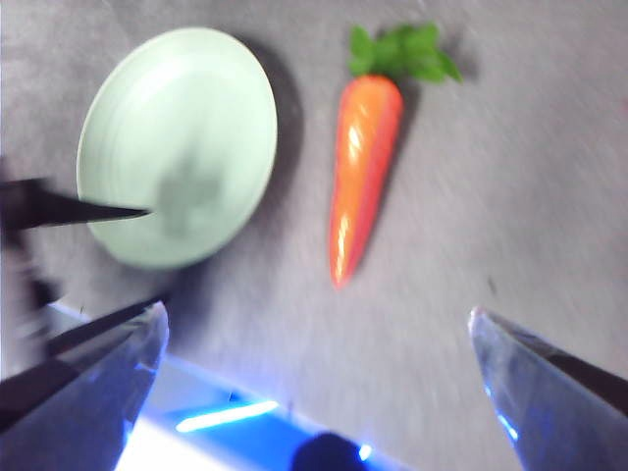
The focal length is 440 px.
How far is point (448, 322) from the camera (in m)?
0.29
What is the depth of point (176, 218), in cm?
37.9
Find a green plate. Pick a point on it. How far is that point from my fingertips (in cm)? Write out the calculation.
Where the fingertips would meet: at (321, 319), depth ~ 13.4 cm
Green plate: at (177, 137), depth ~ 39.2 cm
Ahead = object depth - fingertip depth = 39.2 - 13.4 = 25.8 cm
Right of the fingertips ~ -12.8 cm
Down from the fingertips ~ -11.1 cm
Distance = sqrt(ahead**2 + right**2 + down**2) = sqrt(25.8**2 + (-12.8)**2 + (-11.1)**2) = 30.9 cm
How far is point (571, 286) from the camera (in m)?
0.27
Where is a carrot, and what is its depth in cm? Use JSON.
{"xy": [360, 167], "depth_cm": 29.4}
